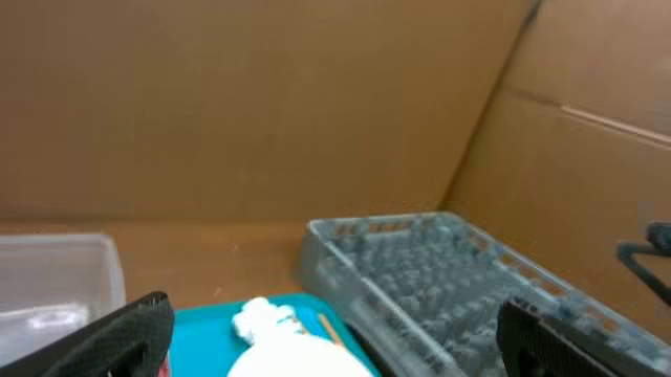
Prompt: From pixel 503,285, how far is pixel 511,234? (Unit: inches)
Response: 10.2 inches

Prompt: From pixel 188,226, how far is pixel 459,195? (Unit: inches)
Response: 33.4 inches

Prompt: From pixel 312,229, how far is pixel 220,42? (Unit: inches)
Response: 13.9 inches

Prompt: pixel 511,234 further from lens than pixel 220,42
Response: yes

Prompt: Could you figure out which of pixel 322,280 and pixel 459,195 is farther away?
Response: pixel 459,195

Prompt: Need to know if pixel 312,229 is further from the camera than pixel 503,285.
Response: no

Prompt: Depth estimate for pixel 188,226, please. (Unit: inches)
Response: 26.1 inches

